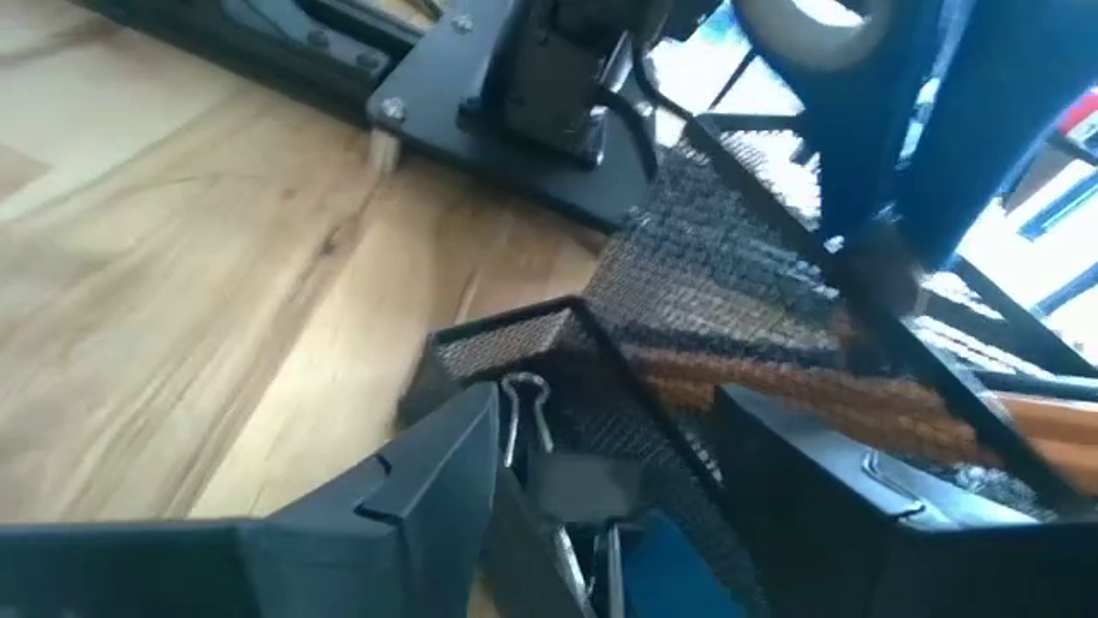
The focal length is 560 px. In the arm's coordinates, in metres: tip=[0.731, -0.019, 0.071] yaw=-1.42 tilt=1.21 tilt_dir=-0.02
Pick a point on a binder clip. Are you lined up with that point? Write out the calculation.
Binder clip: pixel (548, 462)
Where the gripper would land if lowered straight down: (539, 492)
Error right in the image ~ 0.001 m
Error up in the image ~ 0.008 m
Image right, in the arm's axes = (cos(yaw), sin(yaw)) = (cos(-1.42), sin(-1.42)) = (0.150, -0.989)
Image up, in the arm's axes = (-sin(yaw), cos(yaw)) = (0.989, 0.150)
Move = error right * image right + error up * image up = 0.001 * (0.150, -0.989) + 0.008 * (0.989, 0.150) = (0.008, 0.000) m
Target = tip + move = (0.731, -0.019) + (0.008, 0.000) = (0.739, -0.019) m
Length of the move = sqrt(0.008**2 + 0.000**2) = 0.008 m
Lined up (within 0.02 m)? 0.008 < 0.02, so yes
